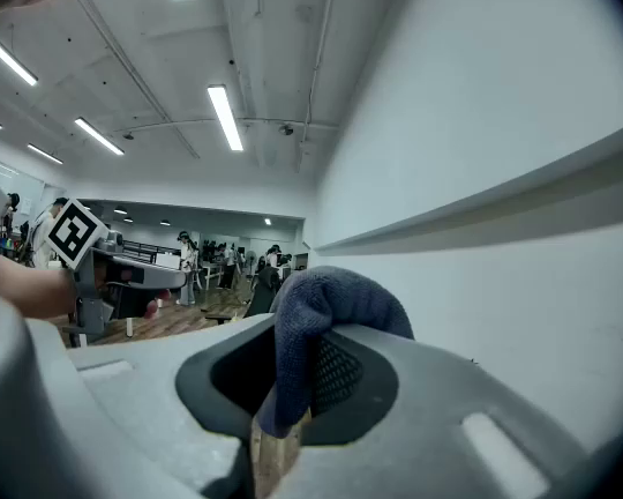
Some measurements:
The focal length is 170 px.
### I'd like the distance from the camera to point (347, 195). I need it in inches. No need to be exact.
66 inches.

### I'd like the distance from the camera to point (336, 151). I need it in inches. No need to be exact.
84 inches.

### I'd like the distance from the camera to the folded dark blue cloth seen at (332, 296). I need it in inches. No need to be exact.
4 inches.

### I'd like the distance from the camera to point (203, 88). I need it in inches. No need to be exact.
58 inches.

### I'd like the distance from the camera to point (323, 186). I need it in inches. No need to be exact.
111 inches.

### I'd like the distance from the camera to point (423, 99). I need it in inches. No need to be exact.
23 inches.

